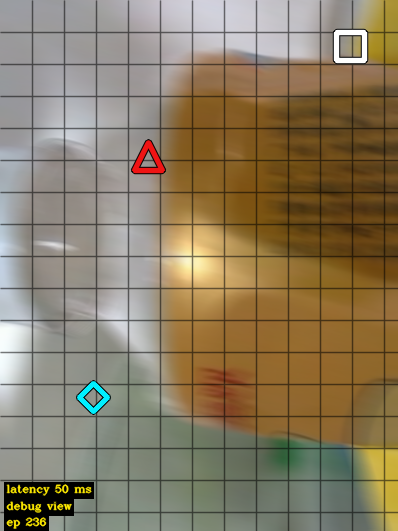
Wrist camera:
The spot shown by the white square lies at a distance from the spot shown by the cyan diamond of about 22.6 inches.
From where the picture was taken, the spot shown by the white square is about 24.8 inches away.
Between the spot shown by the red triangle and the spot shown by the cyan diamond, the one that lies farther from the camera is the spot shown by the cyan diamond.
